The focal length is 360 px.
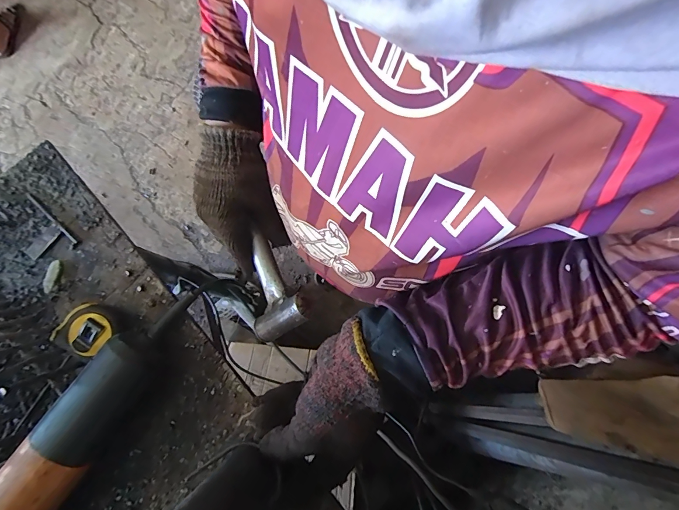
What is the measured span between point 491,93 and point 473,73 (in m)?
0.01

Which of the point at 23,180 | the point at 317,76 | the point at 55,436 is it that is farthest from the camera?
the point at 23,180

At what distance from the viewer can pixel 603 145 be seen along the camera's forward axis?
14.1 centimetres

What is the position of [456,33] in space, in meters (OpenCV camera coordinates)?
(0.038, -0.072, 0.118)

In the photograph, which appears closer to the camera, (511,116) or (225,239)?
(511,116)

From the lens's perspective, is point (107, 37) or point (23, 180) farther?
point (107, 37)

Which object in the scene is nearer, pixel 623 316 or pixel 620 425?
pixel 623 316

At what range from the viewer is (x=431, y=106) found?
0.18 m

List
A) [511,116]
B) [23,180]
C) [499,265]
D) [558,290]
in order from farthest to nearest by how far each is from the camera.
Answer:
[23,180]
[499,265]
[558,290]
[511,116]

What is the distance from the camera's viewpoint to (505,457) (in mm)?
888

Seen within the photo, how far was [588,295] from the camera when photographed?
0.785 feet

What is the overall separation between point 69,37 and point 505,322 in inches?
80.82

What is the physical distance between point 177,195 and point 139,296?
1112mm

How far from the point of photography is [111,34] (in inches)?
61.70

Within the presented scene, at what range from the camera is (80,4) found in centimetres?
158.3

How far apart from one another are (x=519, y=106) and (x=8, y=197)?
1.704ft

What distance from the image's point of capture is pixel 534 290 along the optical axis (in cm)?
25.3

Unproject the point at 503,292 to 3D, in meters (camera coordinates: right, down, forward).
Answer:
(0.119, 0.027, 0.263)

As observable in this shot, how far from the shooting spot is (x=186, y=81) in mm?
1509

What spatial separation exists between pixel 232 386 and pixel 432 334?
219 mm

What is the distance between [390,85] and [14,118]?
1.90 metres

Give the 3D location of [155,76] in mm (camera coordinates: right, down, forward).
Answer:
(-772, -748, 1513)

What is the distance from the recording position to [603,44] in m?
0.11
